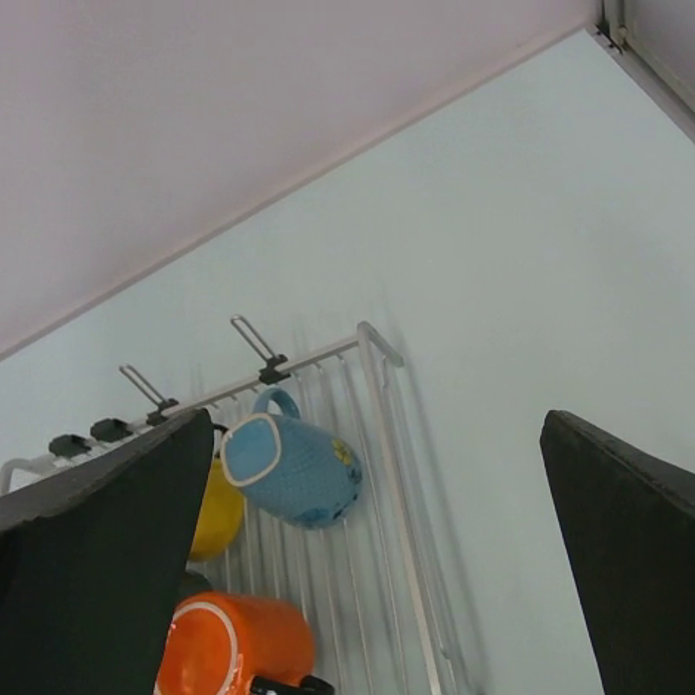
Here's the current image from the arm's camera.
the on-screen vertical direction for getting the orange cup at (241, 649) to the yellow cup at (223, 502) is up
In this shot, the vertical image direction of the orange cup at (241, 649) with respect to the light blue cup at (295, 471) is down.
